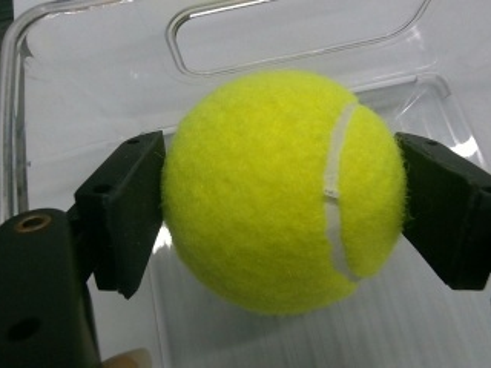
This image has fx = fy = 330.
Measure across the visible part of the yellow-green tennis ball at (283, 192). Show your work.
Real span ≈ 6.6 cm
Opposite edges: (163, 192), (404, 192)
Span in the image = 404 − 163 = 241 px
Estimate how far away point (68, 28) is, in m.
0.172
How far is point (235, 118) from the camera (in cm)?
8.3
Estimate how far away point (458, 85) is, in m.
0.153
